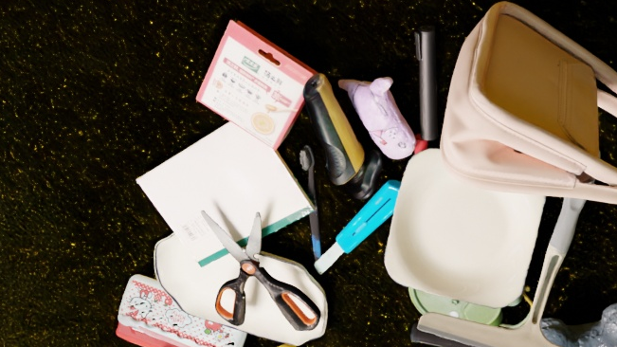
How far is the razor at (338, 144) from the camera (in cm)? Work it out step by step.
Edge pixels: (303, 88), (374, 190)
Actual span parallel to the image plane ≈ 14.0 cm
Apparent span = √((374 - 303)² + (190 - 88)²) = 124 px
Focal length ≈ 870 px
Depth = focal length × actual span / apparent span = 870 × 14.0 / 124 = 98.2 cm
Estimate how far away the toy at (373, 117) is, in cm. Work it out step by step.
Edge pixels: (350, 79), (401, 159)
Actual span parallel to the image plane ≈ 10.6 cm
Apparent span = √((401 - 350)² + (159 - 79)²) = 95 px
Depth = focal length × actual span / apparent span = 870 × 10.6 / 95 = 97.1 cm
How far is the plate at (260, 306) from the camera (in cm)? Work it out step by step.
Edge pixels: (154, 263), (327, 312)
Actual span parallel to the image plane ≈ 25.4 cm
Apparent span = √((327 - 154)² + (312 - 263)²) = 180 px
Depth = focal length × actual span / apparent span = 870 × 25.4 / 180 = 122.8 cm
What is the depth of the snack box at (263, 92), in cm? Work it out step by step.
Edge pixels: (214, 55), (300, 110)
Actual span parallel to the image plane ≈ 11.7 cm
Apparent span = √((300 - 214)² + (110 - 55)²) = 102 px
Depth = focal length × actual span / apparent span = 870 × 11.7 / 102 = 99.8 cm
